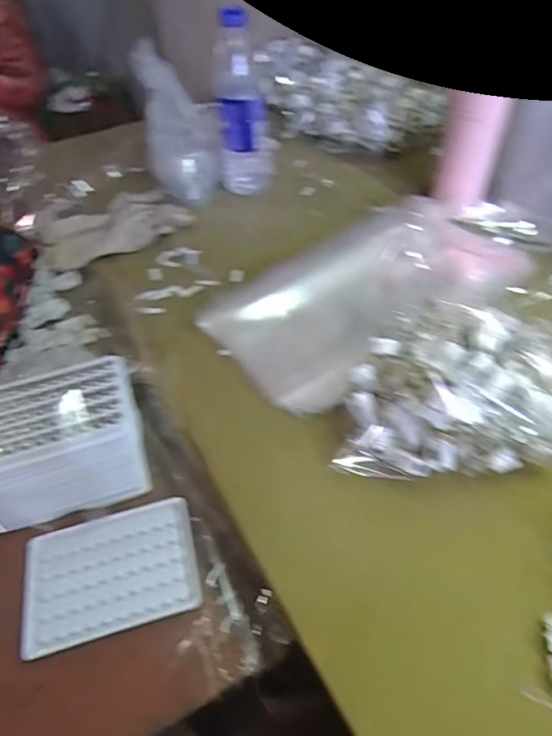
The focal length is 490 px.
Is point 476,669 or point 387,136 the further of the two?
point 387,136

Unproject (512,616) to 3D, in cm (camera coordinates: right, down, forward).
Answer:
(15.7, 16.5, 32.3)

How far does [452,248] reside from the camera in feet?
1.861

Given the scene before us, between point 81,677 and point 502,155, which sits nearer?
point 81,677

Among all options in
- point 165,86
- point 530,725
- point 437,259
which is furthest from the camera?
point 165,86

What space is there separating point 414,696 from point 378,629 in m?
0.041

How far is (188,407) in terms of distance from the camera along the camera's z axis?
447mm

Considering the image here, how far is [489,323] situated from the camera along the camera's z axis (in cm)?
44.2

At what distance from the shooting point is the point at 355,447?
39.4 centimetres

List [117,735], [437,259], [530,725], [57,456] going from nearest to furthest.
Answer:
[530,725] → [117,735] → [57,456] → [437,259]

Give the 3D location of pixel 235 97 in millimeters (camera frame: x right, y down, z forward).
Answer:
(-51, -345, 622)

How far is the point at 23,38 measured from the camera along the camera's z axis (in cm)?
107.5

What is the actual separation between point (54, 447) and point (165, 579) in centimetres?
13.7

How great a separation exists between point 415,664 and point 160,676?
178 mm

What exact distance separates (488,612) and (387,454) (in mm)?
126

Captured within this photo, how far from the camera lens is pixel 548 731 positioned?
0.930ft

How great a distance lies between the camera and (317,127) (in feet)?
2.611

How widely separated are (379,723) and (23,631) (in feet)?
0.857

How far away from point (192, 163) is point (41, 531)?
0.531m

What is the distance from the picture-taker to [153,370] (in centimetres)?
48.6

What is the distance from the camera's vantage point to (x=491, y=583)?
33.6cm

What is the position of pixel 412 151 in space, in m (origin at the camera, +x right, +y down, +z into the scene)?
(0.211, -0.334, 0.750)

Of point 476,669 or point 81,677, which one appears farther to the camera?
point 81,677
